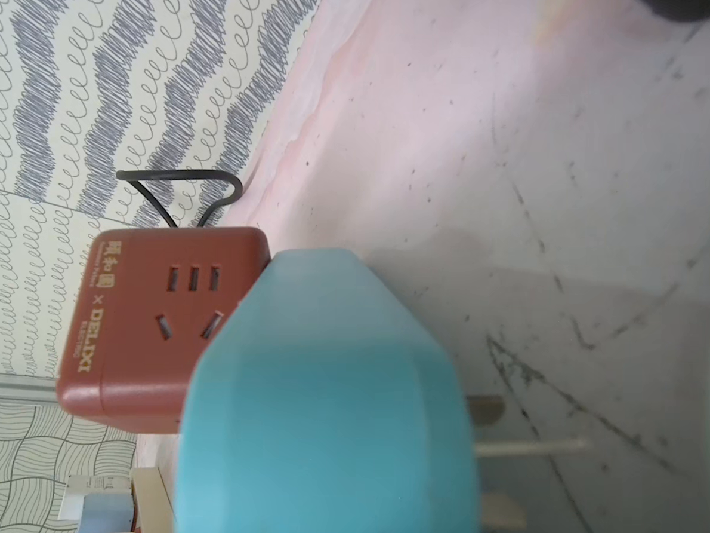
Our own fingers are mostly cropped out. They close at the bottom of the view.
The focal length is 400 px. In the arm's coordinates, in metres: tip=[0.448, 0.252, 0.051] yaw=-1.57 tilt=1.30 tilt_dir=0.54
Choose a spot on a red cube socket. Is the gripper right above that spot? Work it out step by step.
Red cube socket: pixel (142, 321)
Where the gripper would land: (441, 505)
Gap right in the picture ~ -0.021 m
Gap up in the picture ~ 0.042 m
Picture right, in the arm's axes = (cos(yaw), sin(yaw)) = (cos(-1.57), sin(-1.57)) = (0.001, -1.000)
Picture up, in the arm's axes = (-sin(yaw), cos(yaw)) = (1.000, 0.001)
Move = gap right * picture right + gap up * picture up = -0.021 * (0.001, -1.000) + 0.042 * (1.000, 0.001) = (0.042, 0.021) m
Goal = tip + move = (0.448, 0.252) + (0.042, 0.021) = (0.490, 0.273) m
Distance to move = sqrt(0.042**2 + 0.021**2) = 0.047 m
Lined up (within 0.02 m)? 0.047 >= 0.02, so no
